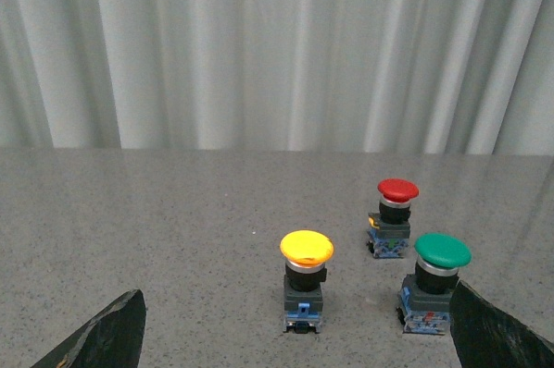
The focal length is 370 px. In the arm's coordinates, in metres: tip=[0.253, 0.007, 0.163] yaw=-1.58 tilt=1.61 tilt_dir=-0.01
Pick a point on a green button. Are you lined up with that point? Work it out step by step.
Green button: at (441, 250)
Where the gripper would land if lowered vertically: below the picture
Offset right in the picture: about 0.125 m
Offset up in the picture: about 0.143 m
Picture right, in the arm's axes = (cos(yaw), sin(yaw)) = (cos(-1.58), sin(-1.58)) = (-0.009, -1.000)
Picture up, in the arm's axes = (-sin(yaw), cos(yaw)) = (1.000, -0.009)
Move = offset right * picture right + offset up * picture up = 0.125 * (-0.009, -1.000) + 0.143 * (1.000, -0.009) = (0.142, -0.126) m
Target = tip + move = (0.253, 0.007) + (0.142, -0.126) = (0.395, -0.119) m
Distance to move = sqrt(0.142^2 + (-0.126)^2) = 0.190 m
Lined up (within 0.02 m)? 0.190 >= 0.02, so no
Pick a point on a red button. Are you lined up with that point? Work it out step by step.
Red button: at (396, 190)
Where the gripper would land if lowered vertically: below the picture
Offset right in the picture: about 0.127 m
Offset up in the picture: about 0.245 m
Picture right, in the arm's axes = (cos(yaw), sin(yaw)) = (cos(-1.58), sin(-1.58)) = (-0.009, -1.000)
Picture up, in the arm's axes = (-sin(yaw), cos(yaw)) = (1.000, -0.009)
Move = offset right * picture right + offset up * picture up = 0.127 * (-0.009, -1.000) + 0.245 * (1.000, -0.009) = (0.244, -0.129) m
Target = tip + move = (0.253, 0.007) + (0.244, -0.129) = (0.497, -0.122) m
Distance to move = sqrt(0.244^2 + (-0.129)^2) = 0.276 m
Lined up (within 0.02 m)? 0.276 >= 0.02, so no
